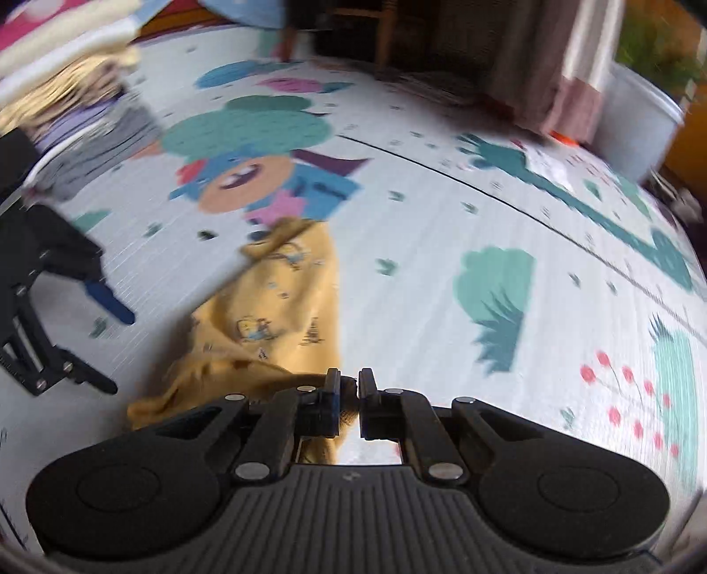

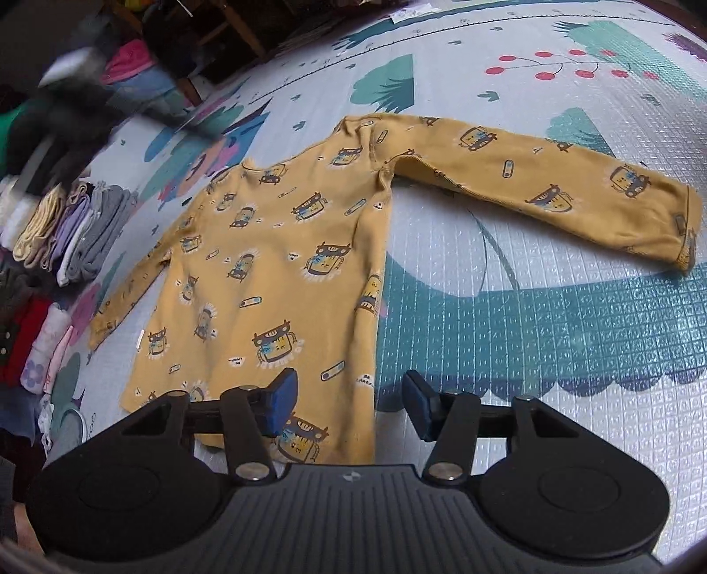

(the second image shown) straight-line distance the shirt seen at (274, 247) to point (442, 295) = 15.3 cm
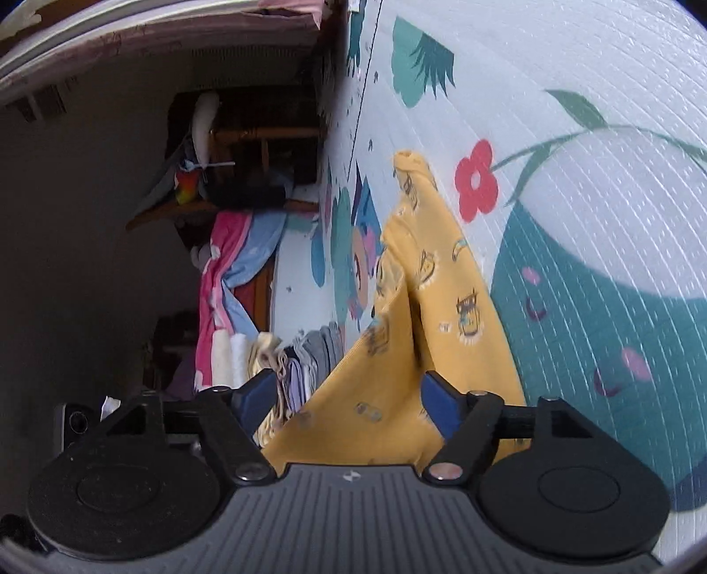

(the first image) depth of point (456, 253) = 38.1 cm
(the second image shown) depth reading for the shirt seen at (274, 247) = 27.4 cm
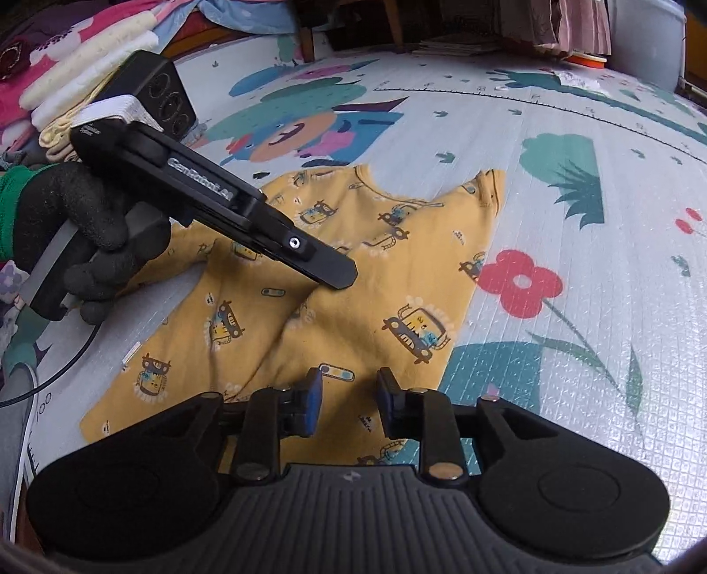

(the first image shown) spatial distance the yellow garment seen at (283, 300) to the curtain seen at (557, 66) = 64.6 cm
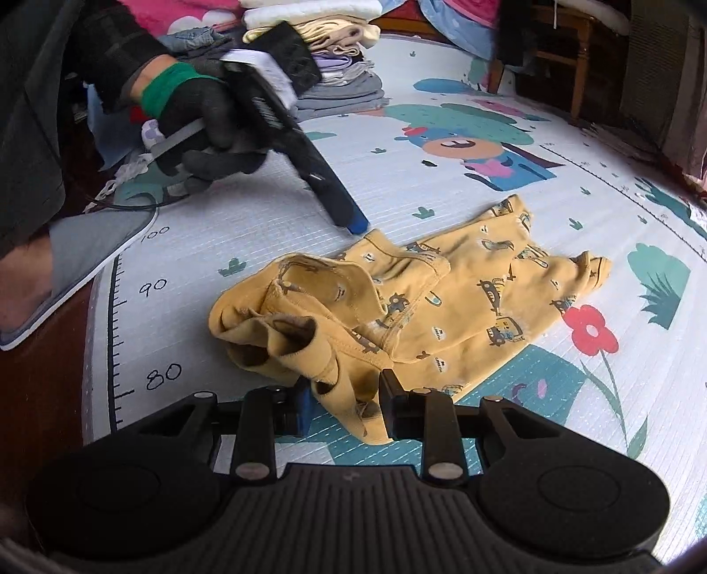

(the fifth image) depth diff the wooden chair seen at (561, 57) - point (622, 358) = 49.5 cm
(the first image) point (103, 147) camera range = 40.5 cm
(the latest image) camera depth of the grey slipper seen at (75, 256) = 25.2 cm
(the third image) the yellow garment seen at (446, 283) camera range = 22.3 cm
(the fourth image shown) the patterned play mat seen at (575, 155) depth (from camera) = 27.8 cm
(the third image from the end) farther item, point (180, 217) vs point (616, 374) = Point (180, 217)
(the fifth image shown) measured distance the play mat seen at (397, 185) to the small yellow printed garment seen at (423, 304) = 21.1 cm
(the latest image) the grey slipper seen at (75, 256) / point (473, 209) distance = 43.3 cm
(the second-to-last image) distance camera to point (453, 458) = 6.2 cm
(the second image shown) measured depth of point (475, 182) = 21.4 cm
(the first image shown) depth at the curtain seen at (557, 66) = 40.7 cm
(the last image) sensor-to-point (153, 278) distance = 26.2 cm
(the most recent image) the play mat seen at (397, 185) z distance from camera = 37.3 cm
